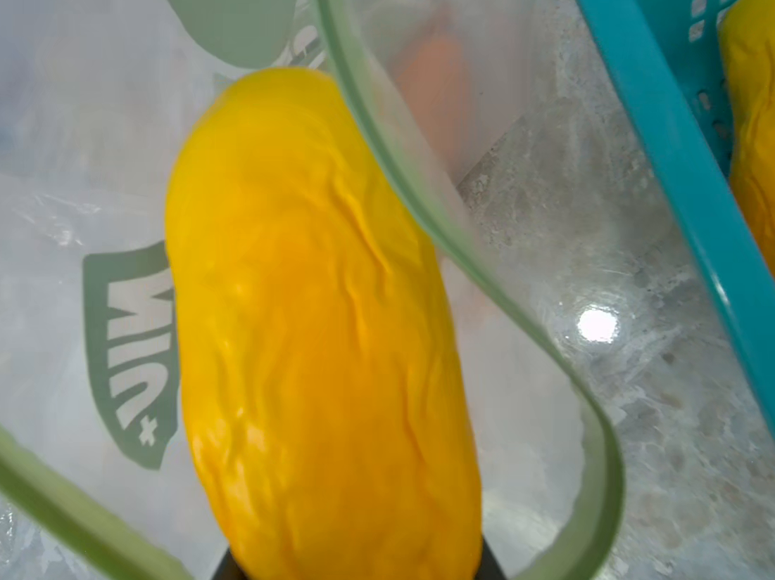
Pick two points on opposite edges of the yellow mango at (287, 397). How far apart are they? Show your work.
True size ≈ 4.7 cm
Edge pixels: (183, 416), (459, 366)
Size in pixels = √((459 − 183)² + (416 − 366)²) = 280 px
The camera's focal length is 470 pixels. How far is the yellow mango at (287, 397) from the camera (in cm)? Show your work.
Distance from the camera = focal length × true size ÷ size in pixels = 470 × 4.7 ÷ 280 = 7.9 cm
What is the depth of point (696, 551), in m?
0.201
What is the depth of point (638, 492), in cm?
21.2
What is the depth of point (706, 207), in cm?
12.7
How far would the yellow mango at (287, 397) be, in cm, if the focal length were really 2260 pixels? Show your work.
Distance from the camera = focal length × true size ÷ size in pixels = 2260 × 4.7 ÷ 280 = 37.9 cm
